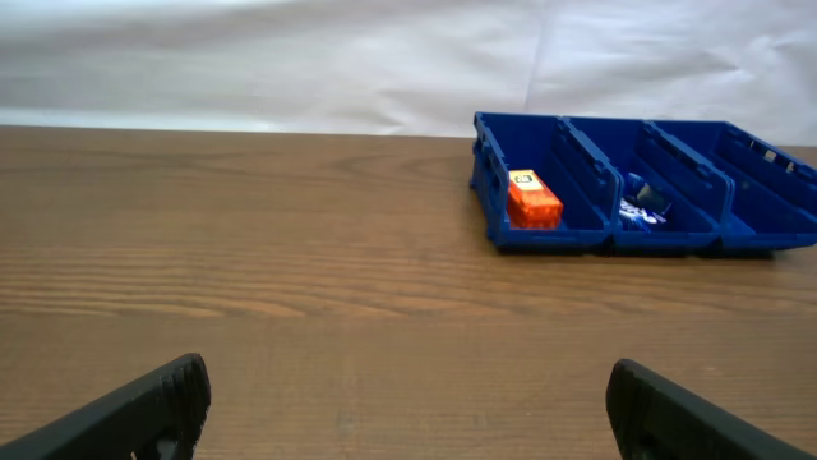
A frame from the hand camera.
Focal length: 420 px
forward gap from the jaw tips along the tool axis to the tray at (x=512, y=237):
25 cm
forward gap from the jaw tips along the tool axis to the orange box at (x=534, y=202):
28 cm
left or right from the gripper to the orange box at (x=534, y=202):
right
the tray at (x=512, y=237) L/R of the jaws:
right
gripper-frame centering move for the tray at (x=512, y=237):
right by 8 cm, down by 9 cm
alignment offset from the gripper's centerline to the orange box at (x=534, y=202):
right by 10 cm, down by 7 cm
